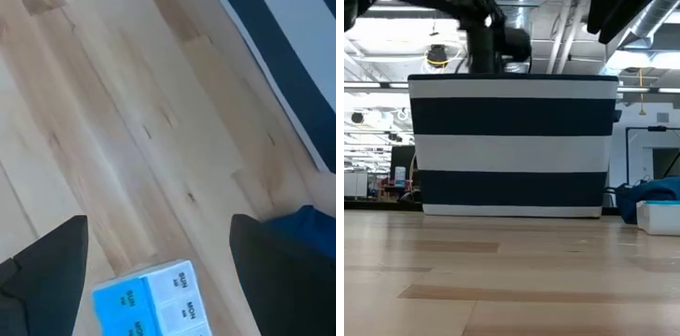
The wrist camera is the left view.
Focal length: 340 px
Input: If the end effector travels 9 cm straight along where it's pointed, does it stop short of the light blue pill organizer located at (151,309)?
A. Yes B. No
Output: A.
